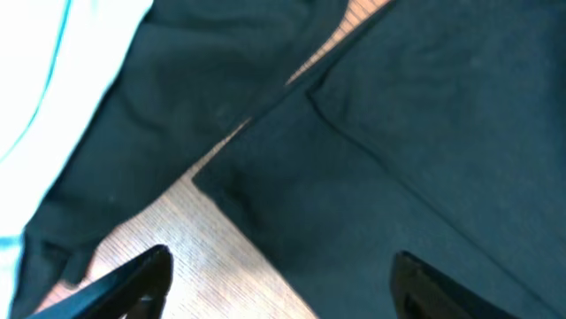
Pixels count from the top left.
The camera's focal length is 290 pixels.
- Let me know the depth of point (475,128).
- Point (475,128) sits about 19 centimetres away.
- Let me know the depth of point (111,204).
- Point (111,204) sits about 19 centimetres away.
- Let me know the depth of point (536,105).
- Point (536,105) sits about 19 centimetres away.
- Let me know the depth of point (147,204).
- Point (147,204) sits about 19 centimetres away.
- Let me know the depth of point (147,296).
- Point (147,296) sits about 8 centimetres away.
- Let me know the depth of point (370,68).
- Point (370,68) sits about 19 centimetres away.
